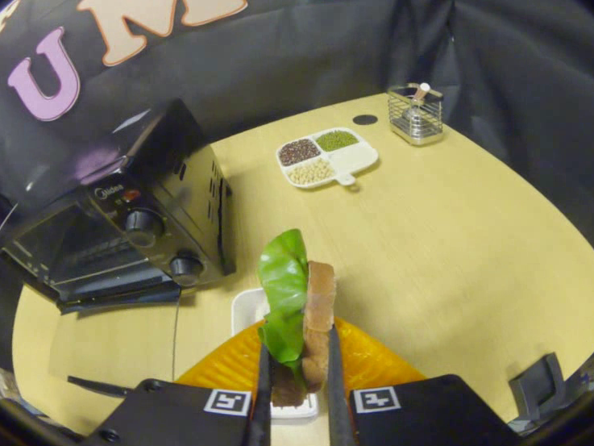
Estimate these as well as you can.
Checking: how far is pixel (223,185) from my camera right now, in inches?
16.3 in from the camera.
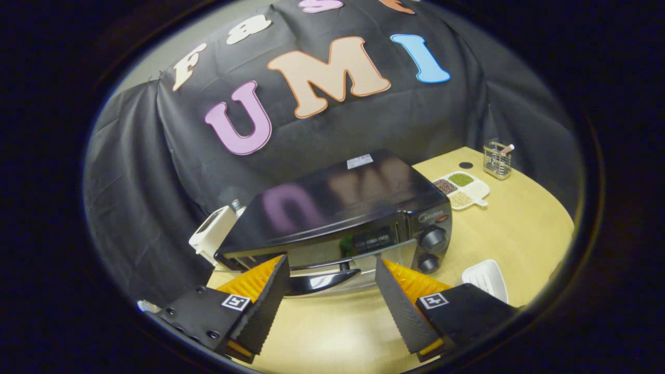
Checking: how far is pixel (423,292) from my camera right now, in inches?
3.0 in from the camera.
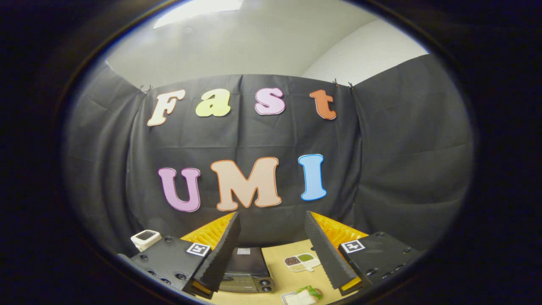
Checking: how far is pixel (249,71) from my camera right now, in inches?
89.0 in from the camera.
